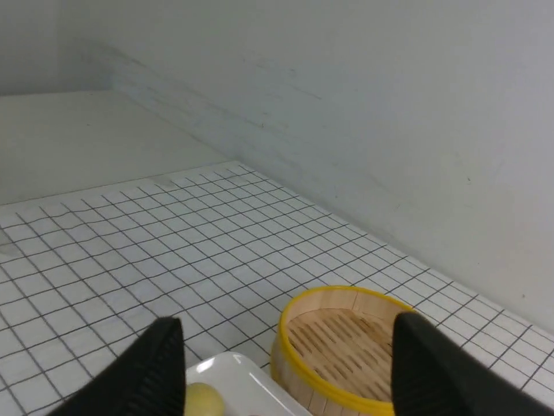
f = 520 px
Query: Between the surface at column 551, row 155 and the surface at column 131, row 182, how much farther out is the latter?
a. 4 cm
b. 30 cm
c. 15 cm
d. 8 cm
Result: b.
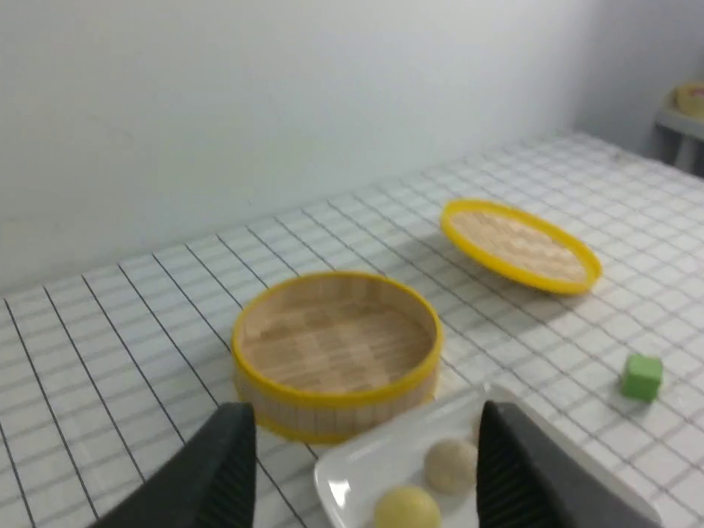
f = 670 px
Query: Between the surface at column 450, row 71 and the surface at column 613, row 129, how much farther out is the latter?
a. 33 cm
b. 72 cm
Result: a.
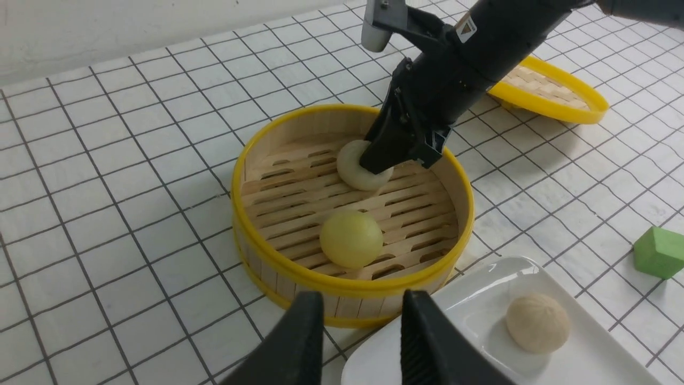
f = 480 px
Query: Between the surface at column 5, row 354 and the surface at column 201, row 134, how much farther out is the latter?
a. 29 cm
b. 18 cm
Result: b.
